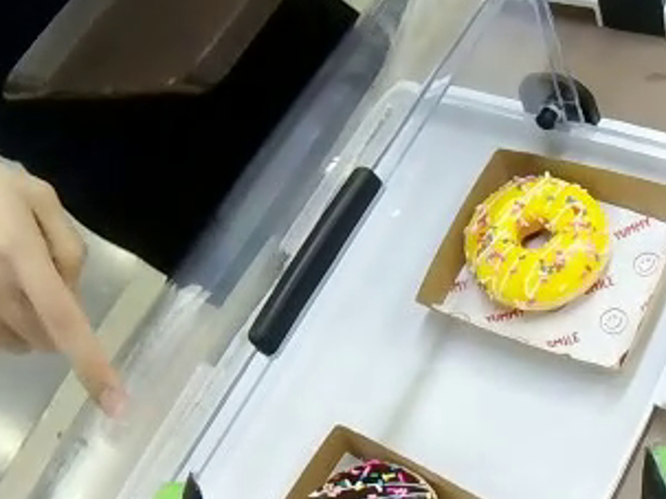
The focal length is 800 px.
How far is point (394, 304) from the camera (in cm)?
54.0
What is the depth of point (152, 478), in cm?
32.8
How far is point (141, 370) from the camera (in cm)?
37.1
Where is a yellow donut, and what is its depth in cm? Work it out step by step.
Location: (526, 280)
Endpoints: (482, 283), (595, 202)
Apparent span = sqrt((595 - 482)^2 + (283 - 202)^2) = 139 px
Real span ≈ 8.9 cm
Depth = focal length * real span / apparent span = 800 * 8.9 / 139 = 51.2 cm
